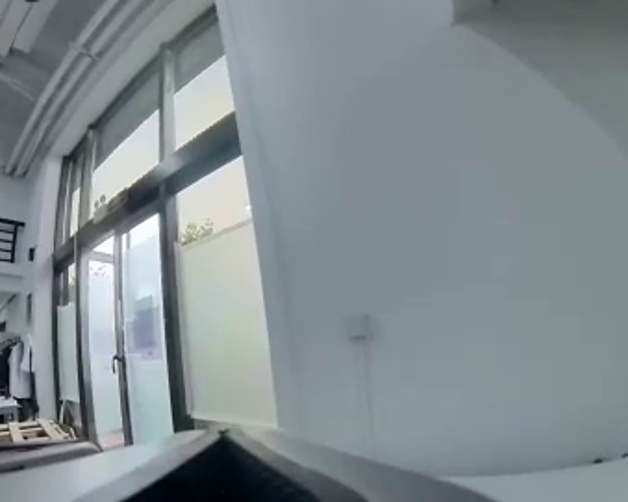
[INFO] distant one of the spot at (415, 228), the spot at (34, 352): The spot at (34, 352).
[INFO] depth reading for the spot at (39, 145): 3.01 m.
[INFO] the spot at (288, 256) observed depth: 1.17 m.
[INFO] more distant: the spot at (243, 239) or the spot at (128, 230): The spot at (128, 230).
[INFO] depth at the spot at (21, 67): 2.27 m.
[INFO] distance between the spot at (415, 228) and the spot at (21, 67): 5.22 m.
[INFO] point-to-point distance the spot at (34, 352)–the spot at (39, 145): 3.35 m.
